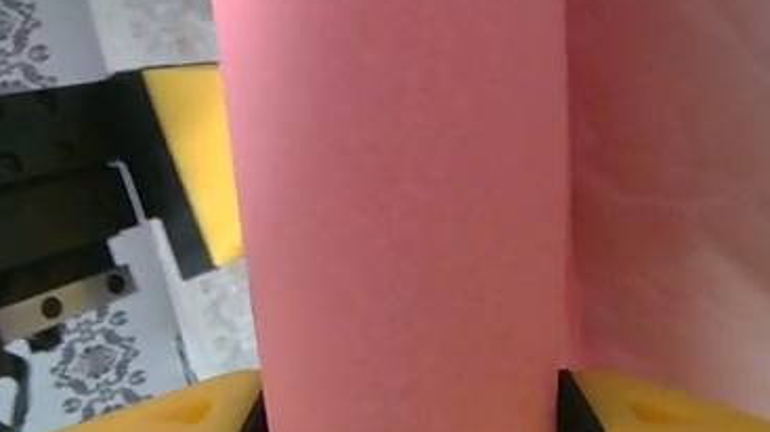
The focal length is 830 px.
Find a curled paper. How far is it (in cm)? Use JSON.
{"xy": [374, 3], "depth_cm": 7.2}
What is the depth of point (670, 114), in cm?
11.0
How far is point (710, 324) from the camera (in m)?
0.11
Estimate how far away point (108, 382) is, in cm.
71.0
